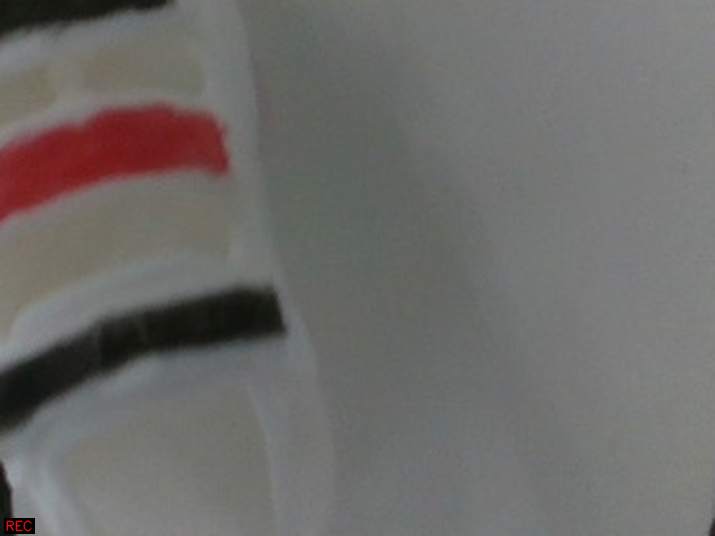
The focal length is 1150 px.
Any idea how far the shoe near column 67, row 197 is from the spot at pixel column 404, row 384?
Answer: approx. 8.0 cm
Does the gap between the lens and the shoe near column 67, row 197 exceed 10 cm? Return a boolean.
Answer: true
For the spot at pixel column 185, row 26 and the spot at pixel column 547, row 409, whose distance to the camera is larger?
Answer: the spot at pixel column 547, row 409
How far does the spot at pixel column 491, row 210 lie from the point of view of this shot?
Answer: approx. 20.4 cm
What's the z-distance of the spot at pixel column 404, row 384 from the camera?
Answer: approx. 20.9 cm
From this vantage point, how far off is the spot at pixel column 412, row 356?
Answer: approx. 20.8 cm
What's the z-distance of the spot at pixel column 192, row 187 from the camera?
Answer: approx. 16.0 cm
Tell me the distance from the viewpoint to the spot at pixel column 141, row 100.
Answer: approx. 15.8 cm
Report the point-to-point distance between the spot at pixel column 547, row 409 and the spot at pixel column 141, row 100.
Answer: approx. 10.2 cm
